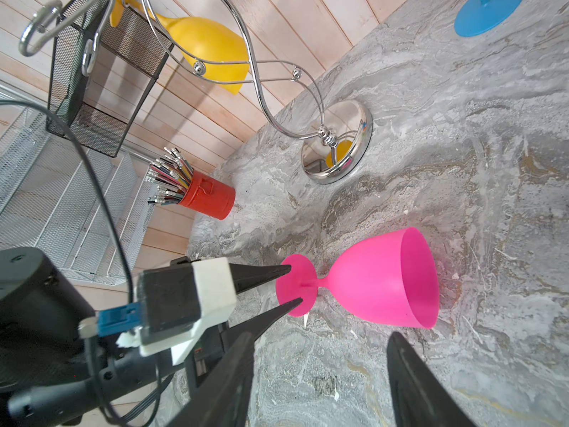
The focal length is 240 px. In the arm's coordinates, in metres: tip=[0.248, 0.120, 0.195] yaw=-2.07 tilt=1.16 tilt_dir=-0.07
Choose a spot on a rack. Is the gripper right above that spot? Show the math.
Rack: pixel (351, 121)
Spot straight below the gripper: (458, 349)
Error right in the image ≈ -0.070 m
Error up in the image ≈ 0.302 m
Image right, in the arm's axes = (cos(yaw), sin(yaw)) = (cos(-2.07), sin(-2.07)) = (-0.479, -0.878)
Image up, in the arm's axes = (-sin(yaw), cos(yaw)) = (0.878, -0.479)
Move = error right × image right + error up × image up = -0.070 × (-0.479, -0.878) + 0.302 × (0.878, -0.479) = (0.299, -0.083) m
New position = tip + move = (0.248, 0.120) + (0.299, -0.083) = (0.547, 0.037) m
Distance to move = √(0.299² + (-0.083)²) = 0.310 m
Lined up (within 0.02 m)? 0.310 ≥ 0.02, so no
